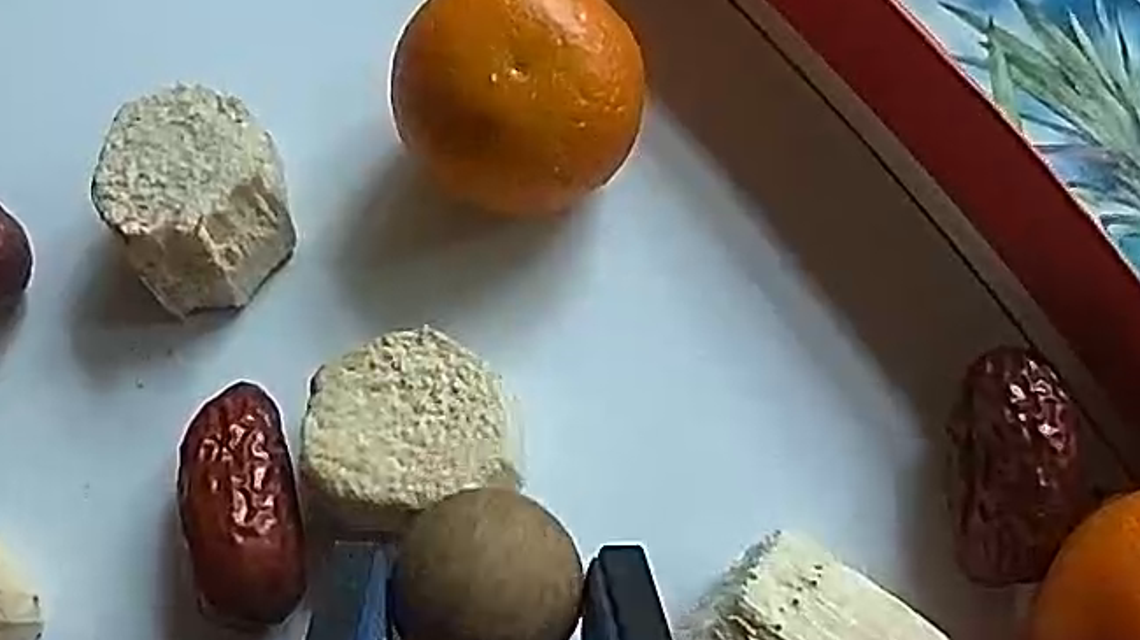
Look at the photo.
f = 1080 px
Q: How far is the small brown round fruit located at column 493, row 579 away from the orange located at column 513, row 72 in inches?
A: about 2.4 inches
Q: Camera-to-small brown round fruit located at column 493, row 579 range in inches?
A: about 4.5 inches
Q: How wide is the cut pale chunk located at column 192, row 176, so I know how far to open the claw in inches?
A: about 1.0 inches
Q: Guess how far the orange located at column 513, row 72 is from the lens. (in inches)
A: about 5.2 inches
